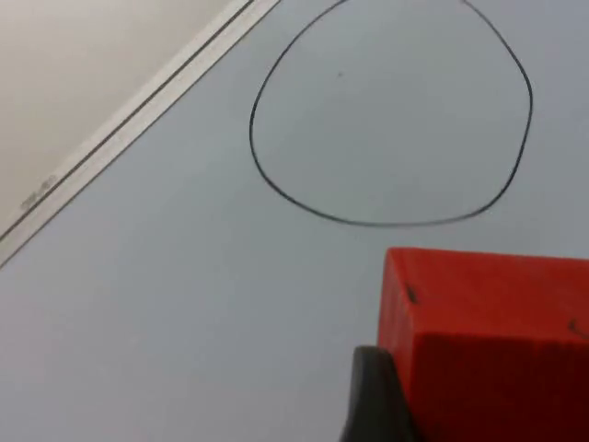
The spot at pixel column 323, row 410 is 0.0 centimetres above the table.
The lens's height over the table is 27.5 centimetres.
